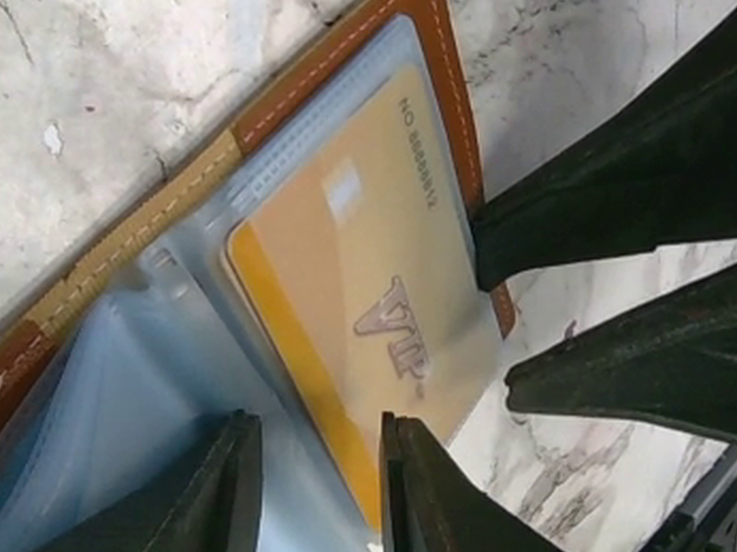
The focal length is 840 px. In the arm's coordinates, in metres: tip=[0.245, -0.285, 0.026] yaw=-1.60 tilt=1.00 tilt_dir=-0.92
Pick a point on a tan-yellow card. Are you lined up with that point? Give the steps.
Tan-yellow card: at (354, 271)
Going straight down, the gripper lands at: (290, 426)
Error right in the picture: about 0.016 m
Error up in the picture: about 0.026 m
Picture right, in the arm's axes = (cos(yaw), sin(yaw)) = (cos(-1.60), sin(-1.60)) = (-0.029, -1.000)
Picture up, in the arm's axes = (-sin(yaw), cos(yaw)) = (1.000, -0.029)
Move = error right * picture right + error up * picture up = 0.016 * (-0.029, -1.000) + 0.026 * (1.000, -0.029) = (0.026, -0.017) m
Target = tip + move = (0.245, -0.285) + (0.026, -0.017) = (0.271, -0.302) m
Length of the move = sqrt(0.026^2 + (-0.017)^2) = 0.031 m
Lined up (within 0.02 m)? 0.031 >= 0.02, so no
